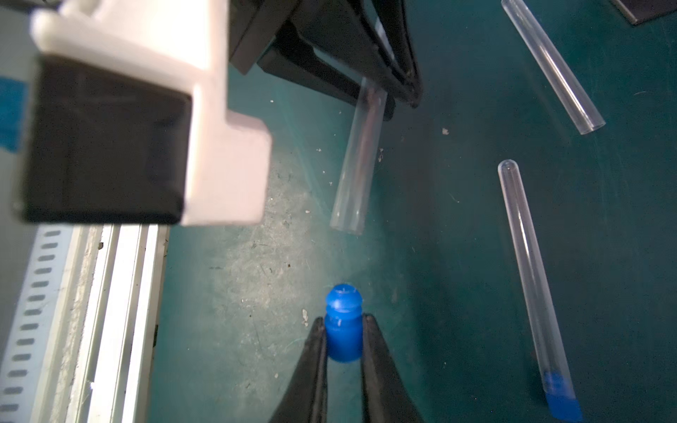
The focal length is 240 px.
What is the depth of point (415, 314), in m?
0.178
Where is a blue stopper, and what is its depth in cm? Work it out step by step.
Position in the image: (342, 319)
Opposite edges: (324, 323), (361, 323)
Apparent size = 361 - 324 = 37 px
Physical size ≈ 1.4 cm
Depth = focal length · physical size / apparent size = 240 · 1.4 / 37 = 9.1 cm
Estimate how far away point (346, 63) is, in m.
0.108
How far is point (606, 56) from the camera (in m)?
0.217
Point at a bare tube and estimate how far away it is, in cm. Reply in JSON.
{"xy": [579, 106], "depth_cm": 20.7}
